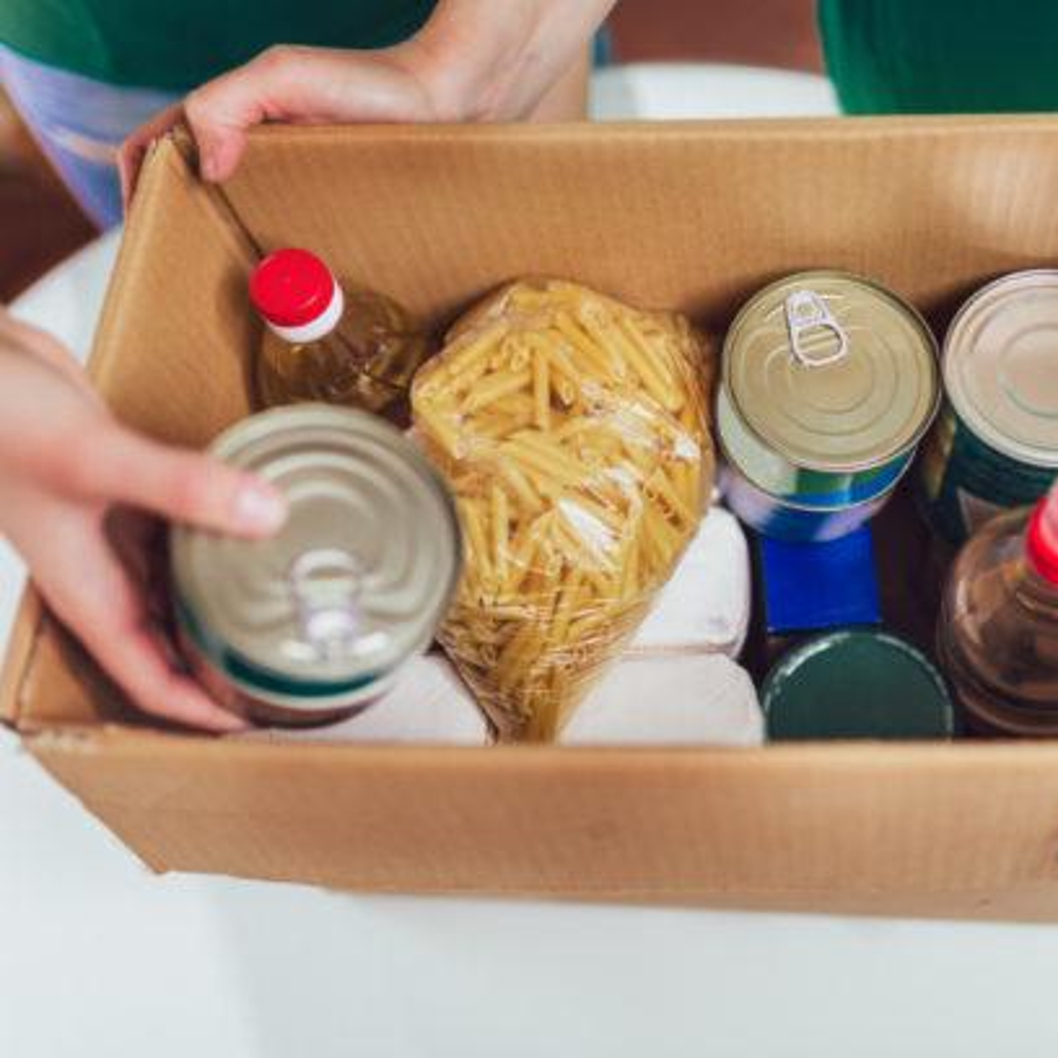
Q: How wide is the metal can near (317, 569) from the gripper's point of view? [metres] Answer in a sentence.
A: Side to side, the width of the metal can near (317, 569) is about 0.077 m.
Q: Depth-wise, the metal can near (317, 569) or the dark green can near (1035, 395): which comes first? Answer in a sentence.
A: The metal can near (317, 569) and the dark green can near (1035, 395) differ in depth, and the closer of them is the metal can.
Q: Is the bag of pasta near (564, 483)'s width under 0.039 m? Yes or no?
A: No.
